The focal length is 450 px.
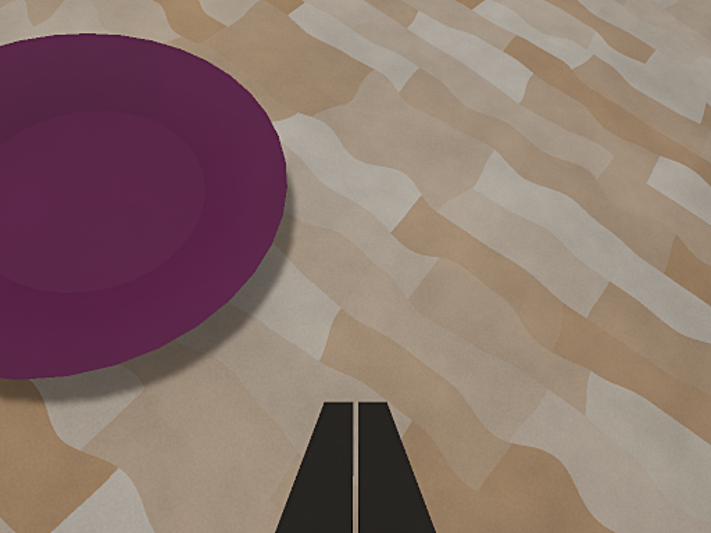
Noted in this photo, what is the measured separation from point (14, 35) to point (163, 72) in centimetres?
8.6

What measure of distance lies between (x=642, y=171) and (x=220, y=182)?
23.3 cm

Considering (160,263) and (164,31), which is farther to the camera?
(164,31)

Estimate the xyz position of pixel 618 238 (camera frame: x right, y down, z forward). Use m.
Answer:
(0.137, -0.015, 0.236)

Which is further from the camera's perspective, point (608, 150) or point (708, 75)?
point (708, 75)

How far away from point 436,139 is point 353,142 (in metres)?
0.046

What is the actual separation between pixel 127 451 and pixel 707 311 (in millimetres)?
265

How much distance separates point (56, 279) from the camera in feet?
0.580

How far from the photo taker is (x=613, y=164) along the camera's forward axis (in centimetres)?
25.9

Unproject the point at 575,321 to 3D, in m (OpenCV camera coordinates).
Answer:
(0.102, 0.025, 0.210)

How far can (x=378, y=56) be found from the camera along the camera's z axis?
0.269 meters

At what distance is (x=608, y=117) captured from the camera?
277mm

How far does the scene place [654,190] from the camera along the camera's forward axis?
25.5 centimetres

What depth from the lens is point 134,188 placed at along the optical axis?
200 mm

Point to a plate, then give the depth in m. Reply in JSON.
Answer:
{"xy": [124, 199], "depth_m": 0.197}

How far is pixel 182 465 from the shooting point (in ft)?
0.522

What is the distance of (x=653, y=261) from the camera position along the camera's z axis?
0.762 feet

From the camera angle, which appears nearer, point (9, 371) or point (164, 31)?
point (9, 371)
